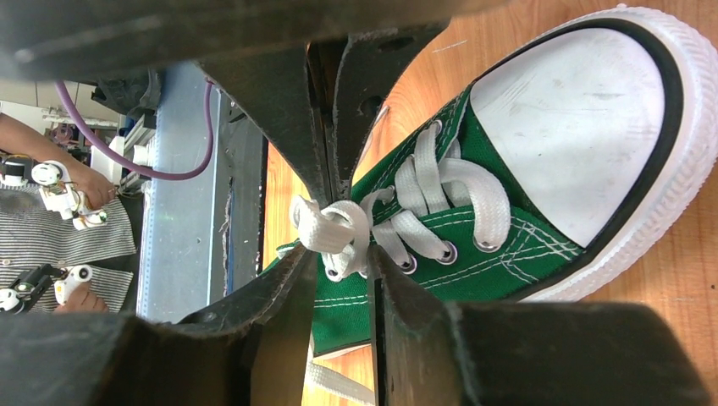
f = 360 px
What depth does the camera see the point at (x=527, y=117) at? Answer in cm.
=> 12 centimeters.
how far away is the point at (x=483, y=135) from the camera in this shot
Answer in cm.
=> 13 centimeters.
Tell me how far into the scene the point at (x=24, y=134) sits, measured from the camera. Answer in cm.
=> 75 centimeters.
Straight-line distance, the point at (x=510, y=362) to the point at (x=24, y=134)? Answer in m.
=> 1.02 meters.
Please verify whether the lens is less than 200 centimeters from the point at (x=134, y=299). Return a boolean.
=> True
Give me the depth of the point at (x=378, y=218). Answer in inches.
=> 6 inches.
